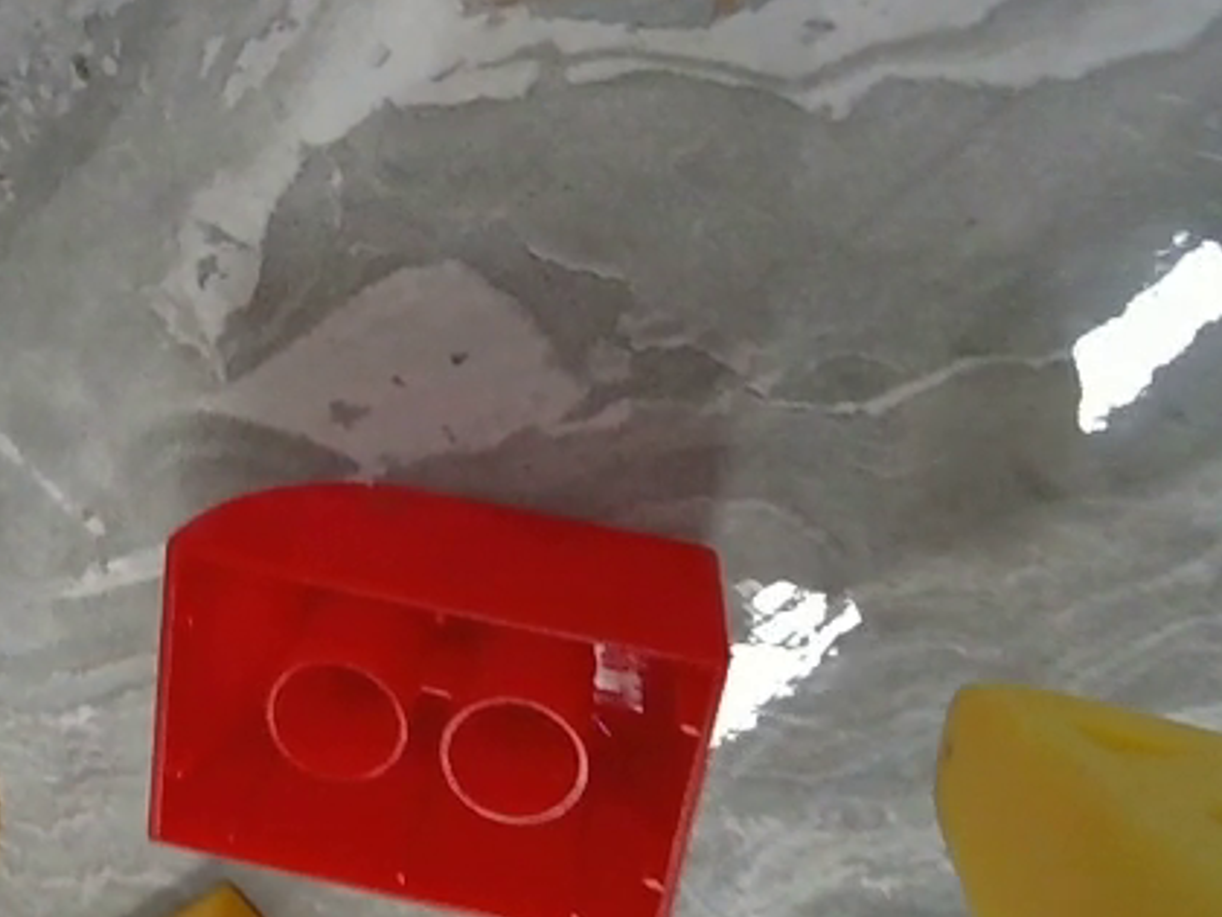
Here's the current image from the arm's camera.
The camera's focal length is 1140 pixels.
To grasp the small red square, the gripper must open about 47 millimetres.
